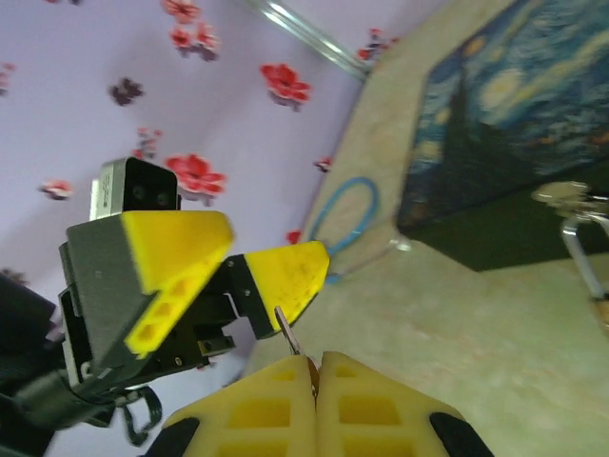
Of point column 399, row 139 and point column 87, row 379, the one farther from the camera is point column 399, row 139.
Taking depth into account, point column 69, row 393 and point column 157, row 158 are 55.0 centimeters apart.
Measured point to point, point column 220, row 232 and point column 87, row 379 are 7.5 centimeters apart.
In camera coordinates, point column 220, row 232 has a depth of 14.4 centimeters.
Point column 69, row 393 is more remote from the camera than point column 594, row 115 by 3.5 centimeters.
